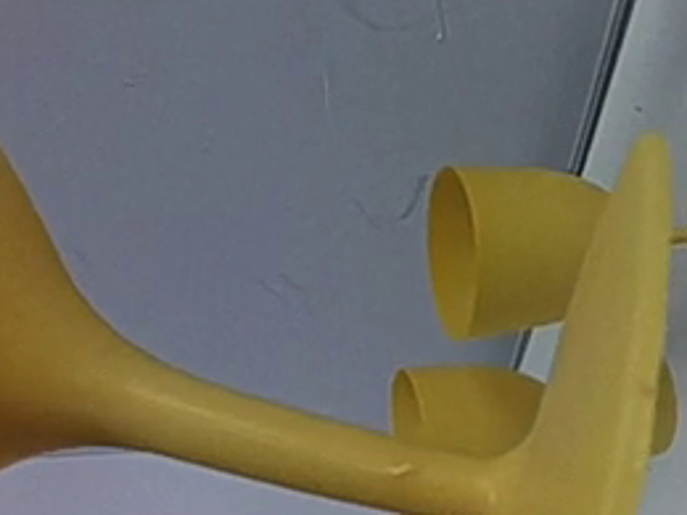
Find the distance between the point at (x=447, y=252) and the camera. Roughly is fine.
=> 46 cm
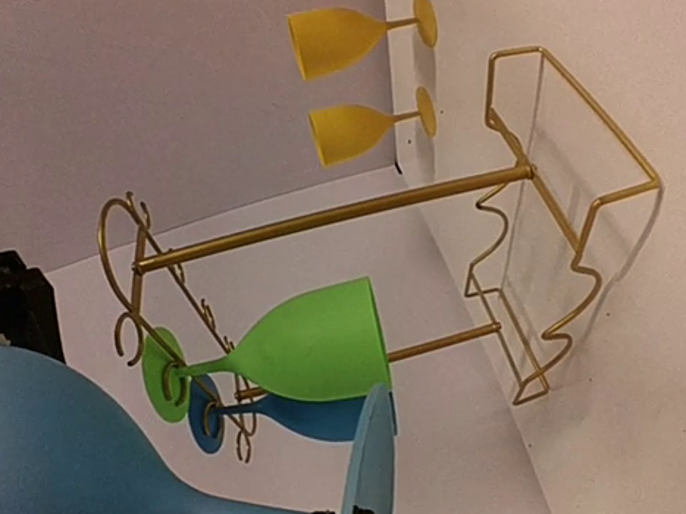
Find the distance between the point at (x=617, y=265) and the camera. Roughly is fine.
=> 33 cm
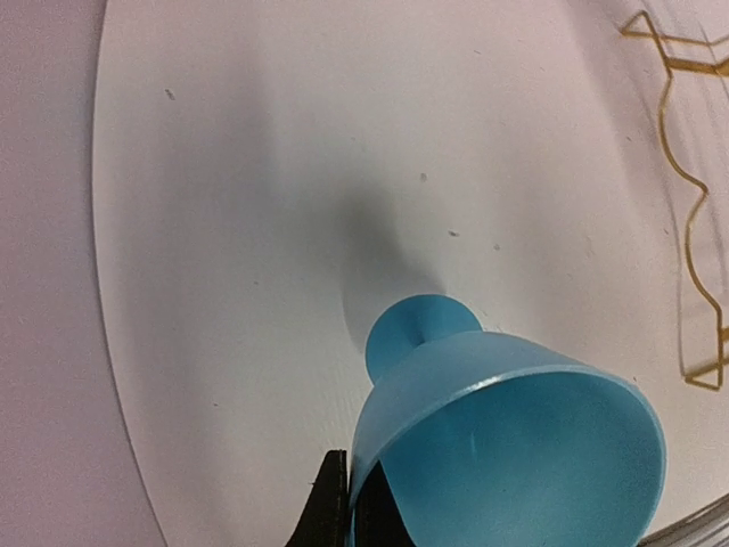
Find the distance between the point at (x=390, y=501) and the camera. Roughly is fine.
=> 7 cm
